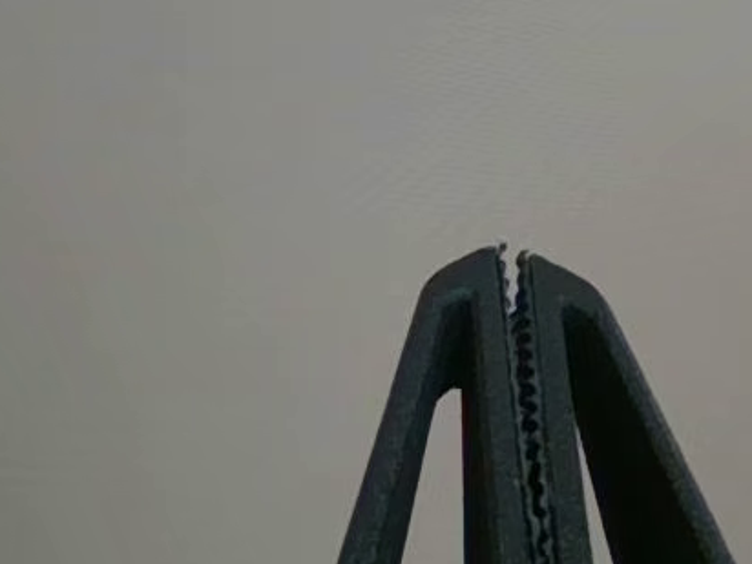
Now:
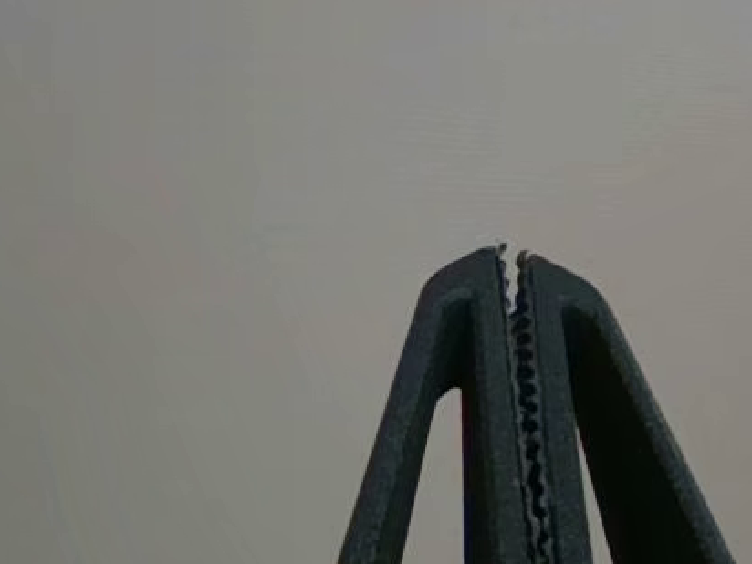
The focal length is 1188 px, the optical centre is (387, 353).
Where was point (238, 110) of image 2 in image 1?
[225, 117]
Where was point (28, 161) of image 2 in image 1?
[13, 171]
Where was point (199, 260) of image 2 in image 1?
[188, 269]
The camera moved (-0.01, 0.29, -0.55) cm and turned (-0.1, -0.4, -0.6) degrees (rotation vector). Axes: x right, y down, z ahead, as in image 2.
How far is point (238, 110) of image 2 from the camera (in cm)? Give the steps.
In image 1: (225, 117)
Lens distortion: small
Without the rotation = (225, 117) rotated by (0.1, 0.4, 0.6) degrees = (236, 113)
Parallax in y = 113 - 110 = 3 px, too small to triangulate
Depth by eye: about 51.4 cm
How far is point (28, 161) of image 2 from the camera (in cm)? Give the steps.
In image 1: (13, 171)
Lens distortion: small
Without the rotation = (13, 171) rotated by (0.1, 0.4, 0.6) degrees = (24, 165)
Parallax in x = 24 - 28 = -4 px, too small to triangulate
Depth by eye: about 53.5 cm
